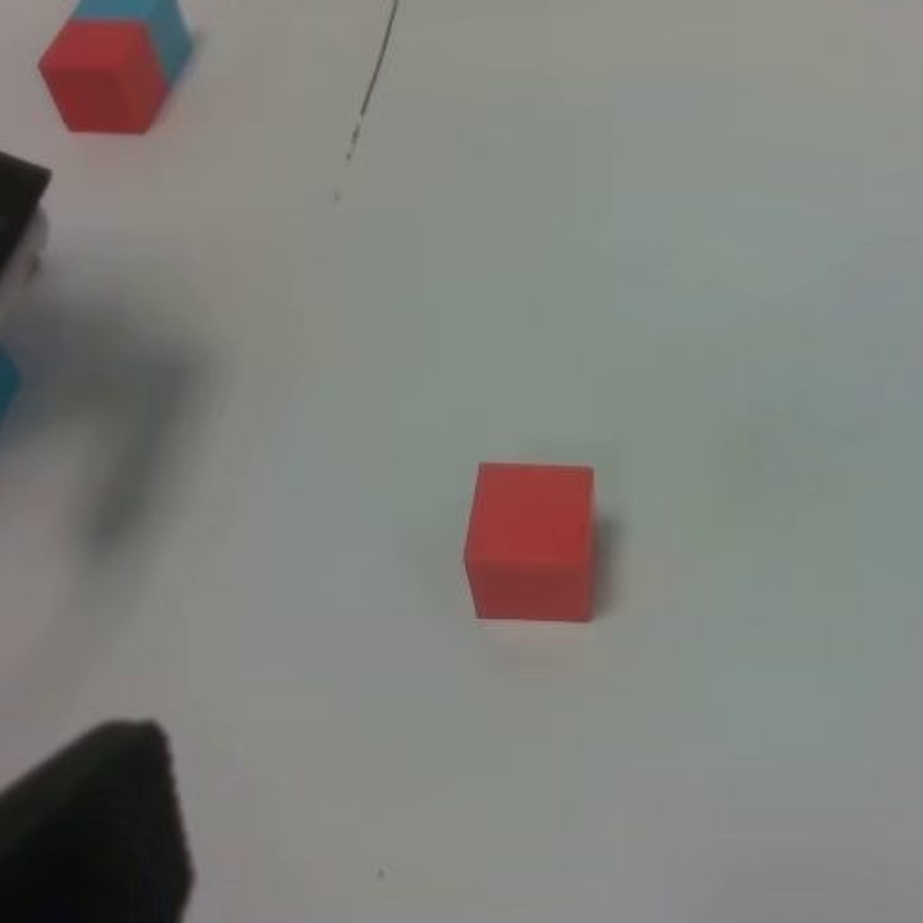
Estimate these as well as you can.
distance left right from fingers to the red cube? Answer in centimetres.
2.3 cm to the left
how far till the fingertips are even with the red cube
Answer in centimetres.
24.6 cm
